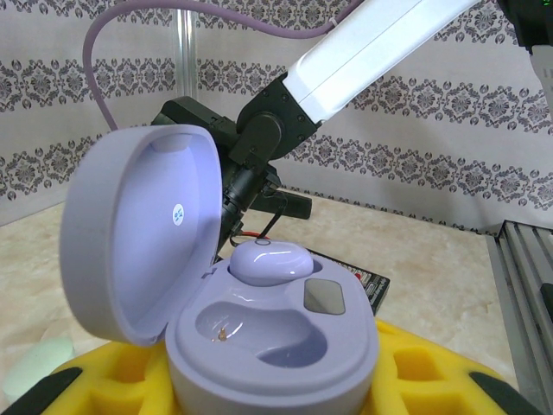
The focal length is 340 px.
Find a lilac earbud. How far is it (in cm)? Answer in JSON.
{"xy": [262, 263], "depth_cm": 8.1}
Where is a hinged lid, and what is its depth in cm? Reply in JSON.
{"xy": [141, 222], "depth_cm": 7.0}
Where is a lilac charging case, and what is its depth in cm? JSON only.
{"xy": [290, 347], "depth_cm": 6.4}
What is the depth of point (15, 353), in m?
0.323
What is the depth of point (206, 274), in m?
0.085
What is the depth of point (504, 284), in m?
0.484
